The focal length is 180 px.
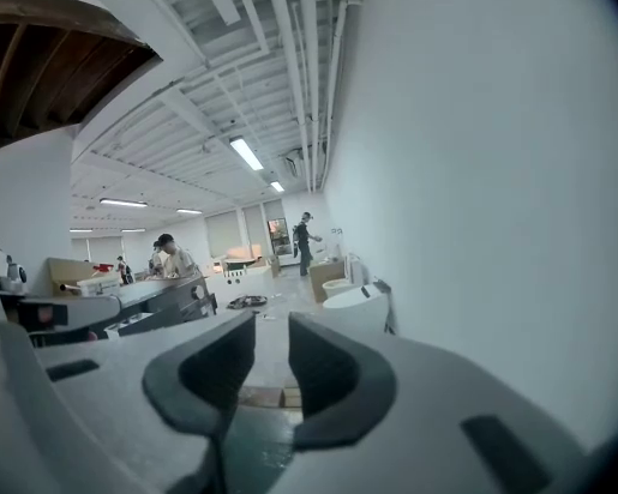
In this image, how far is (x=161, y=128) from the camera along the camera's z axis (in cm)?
145.2

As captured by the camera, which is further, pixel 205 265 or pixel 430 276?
pixel 205 265

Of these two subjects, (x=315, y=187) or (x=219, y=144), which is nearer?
(x=219, y=144)

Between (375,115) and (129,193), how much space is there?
4508mm

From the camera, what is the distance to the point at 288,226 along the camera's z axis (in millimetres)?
4968

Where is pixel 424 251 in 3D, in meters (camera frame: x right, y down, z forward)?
(0.722, 0.038, 1.091)

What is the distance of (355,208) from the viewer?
249.3 centimetres

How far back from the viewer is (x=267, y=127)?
7.393ft

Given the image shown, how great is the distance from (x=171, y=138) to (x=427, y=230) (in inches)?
115.14

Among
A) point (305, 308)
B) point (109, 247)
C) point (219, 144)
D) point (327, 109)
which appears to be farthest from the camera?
point (109, 247)

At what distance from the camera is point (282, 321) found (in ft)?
8.200

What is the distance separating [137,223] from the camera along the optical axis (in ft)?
11.434

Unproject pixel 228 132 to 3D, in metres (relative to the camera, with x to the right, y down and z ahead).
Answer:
(-0.969, -1.447, 1.853)

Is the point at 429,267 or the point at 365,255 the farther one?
the point at 365,255

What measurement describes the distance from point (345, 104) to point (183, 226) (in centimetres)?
493.3

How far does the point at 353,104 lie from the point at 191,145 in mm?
2273

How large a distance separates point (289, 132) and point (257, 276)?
8.853ft

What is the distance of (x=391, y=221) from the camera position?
1.489 meters

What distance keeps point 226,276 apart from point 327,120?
3367 millimetres

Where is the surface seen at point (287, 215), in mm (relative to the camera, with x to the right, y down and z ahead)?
(-591, -883, 4968)

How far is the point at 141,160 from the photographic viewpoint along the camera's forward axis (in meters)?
1.837

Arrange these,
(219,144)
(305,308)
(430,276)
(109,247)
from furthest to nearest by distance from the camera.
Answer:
(109,247) → (305,308) → (219,144) → (430,276)

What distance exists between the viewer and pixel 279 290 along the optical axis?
390.5 cm
